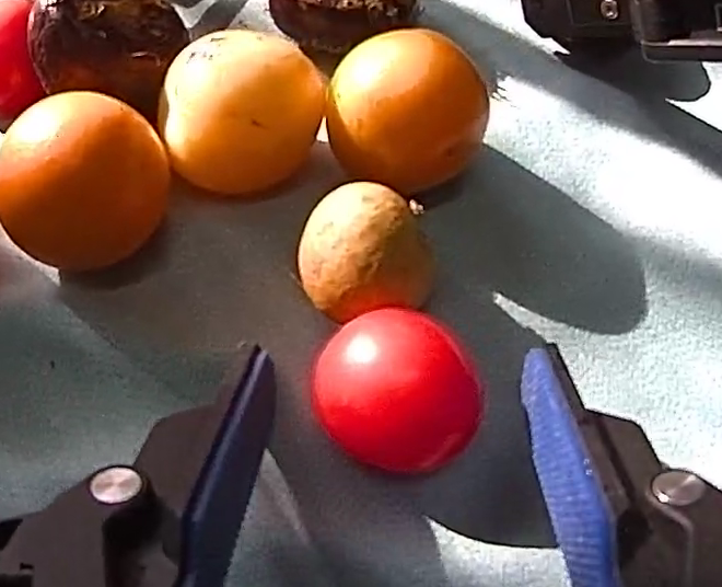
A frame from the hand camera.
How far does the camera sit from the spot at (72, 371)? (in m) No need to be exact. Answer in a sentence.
From where the picture was taken, the spot at (72, 371) is about 0.13 metres away.
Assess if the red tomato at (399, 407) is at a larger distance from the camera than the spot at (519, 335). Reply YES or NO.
NO.
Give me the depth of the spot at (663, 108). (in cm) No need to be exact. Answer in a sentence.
The spot at (663, 108) is at a depth of 18 centimetres.
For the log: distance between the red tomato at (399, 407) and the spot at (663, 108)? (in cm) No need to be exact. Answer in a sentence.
The distance of the red tomato at (399, 407) from the spot at (663, 108) is about 13 centimetres.
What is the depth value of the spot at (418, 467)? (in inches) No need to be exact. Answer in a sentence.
The spot at (418, 467) sits 5 inches from the camera.
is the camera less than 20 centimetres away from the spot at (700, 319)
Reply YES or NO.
YES.
